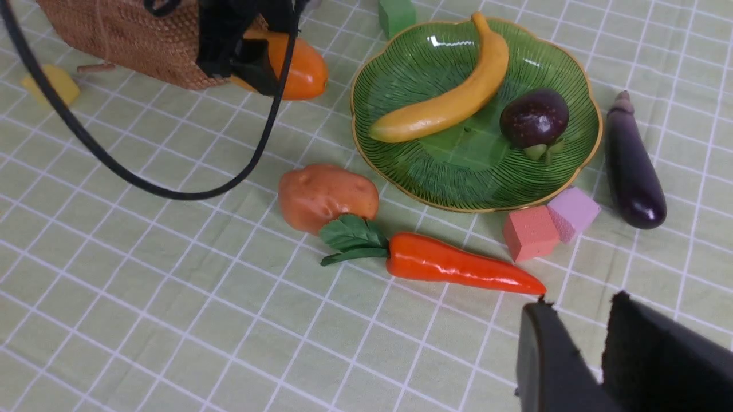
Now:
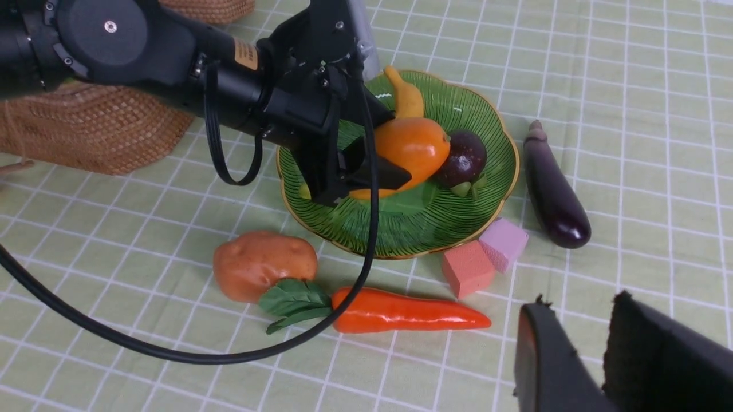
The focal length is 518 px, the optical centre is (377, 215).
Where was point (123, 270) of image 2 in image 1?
[190, 183]
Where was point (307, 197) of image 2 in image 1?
[375, 137]
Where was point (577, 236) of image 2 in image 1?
[651, 216]
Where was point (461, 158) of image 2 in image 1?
[542, 118]
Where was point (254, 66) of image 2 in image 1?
moved
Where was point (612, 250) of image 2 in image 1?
[684, 238]
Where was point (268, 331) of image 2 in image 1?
[322, 262]
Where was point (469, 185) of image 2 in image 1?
[545, 148]
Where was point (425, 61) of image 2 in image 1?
[514, 14]
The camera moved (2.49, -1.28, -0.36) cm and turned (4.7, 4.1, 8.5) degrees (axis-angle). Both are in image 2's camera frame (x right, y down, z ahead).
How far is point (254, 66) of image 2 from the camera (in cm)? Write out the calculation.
Same point in image 1: it moved, so can't triangulate
Depth by eye ≈ 34.1 cm
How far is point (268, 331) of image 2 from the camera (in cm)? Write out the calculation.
Same point in image 1: (322, 262)
Lens distortion: small
With the camera's turn undone = (322, 262) rotated by (-4.7, -4.1, -8.5) degrees = (294, 316)
Parallax in x = 294 − 268 = 26 px
Pixels from centre = 294 − 377 = -83 px
Depth = (focal length × move right − pixels from centre × move ahead) ÷ parallax = (518 × 2.49 − (-83) × (-0.36)) ÷ 26 = (1289.82 − 29.88) ÷ 26 = 1259.94 ÷ 26 = 48.5 cm
